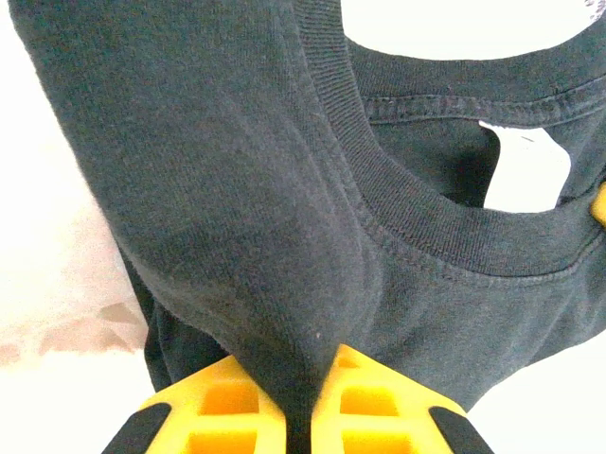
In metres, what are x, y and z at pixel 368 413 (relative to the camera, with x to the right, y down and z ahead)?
(0.014, 0.036, 0.073)

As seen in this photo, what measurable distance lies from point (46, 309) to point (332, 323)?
0.370ft

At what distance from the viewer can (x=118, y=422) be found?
13.6cm

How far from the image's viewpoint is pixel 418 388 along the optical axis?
0.070 m

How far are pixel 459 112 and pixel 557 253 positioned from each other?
0.077m

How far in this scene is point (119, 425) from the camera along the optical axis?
0.448 ft

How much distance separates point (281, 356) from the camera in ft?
0.218

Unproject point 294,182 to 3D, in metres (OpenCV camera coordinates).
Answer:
(-0.001, -0.009, 0.073)

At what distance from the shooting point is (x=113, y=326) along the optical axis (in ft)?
0.466

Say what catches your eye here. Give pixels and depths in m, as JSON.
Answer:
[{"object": "white neck tag", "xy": [525, 170], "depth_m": 0.138}, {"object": "ribbed collar", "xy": [407, 213], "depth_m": 0.113}]

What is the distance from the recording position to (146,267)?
6.2 cm

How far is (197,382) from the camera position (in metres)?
0.071

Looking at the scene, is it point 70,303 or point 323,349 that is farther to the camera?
point 70,303

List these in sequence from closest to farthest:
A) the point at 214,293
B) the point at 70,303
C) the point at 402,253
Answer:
the point at 214,293, the point at 402,253, the point at 70,303

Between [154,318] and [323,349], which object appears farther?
[154,318]

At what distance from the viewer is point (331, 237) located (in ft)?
0.255

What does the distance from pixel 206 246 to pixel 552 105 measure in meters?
0.147

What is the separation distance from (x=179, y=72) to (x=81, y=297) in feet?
0.357
